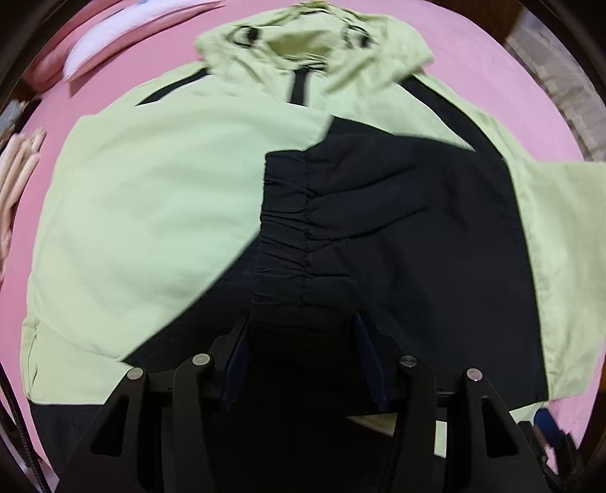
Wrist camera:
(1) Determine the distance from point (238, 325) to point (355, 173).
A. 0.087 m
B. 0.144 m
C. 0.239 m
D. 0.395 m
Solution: A. 0.087 m
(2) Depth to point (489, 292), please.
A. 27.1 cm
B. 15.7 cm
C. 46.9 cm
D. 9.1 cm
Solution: D. 9.1 cm
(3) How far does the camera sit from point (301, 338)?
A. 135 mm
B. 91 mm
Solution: B. 91 mm
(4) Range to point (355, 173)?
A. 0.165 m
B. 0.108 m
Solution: B. 0.108 m
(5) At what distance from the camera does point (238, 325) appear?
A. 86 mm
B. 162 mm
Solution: A. 86 mm
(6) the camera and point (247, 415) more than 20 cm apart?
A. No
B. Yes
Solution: A. No
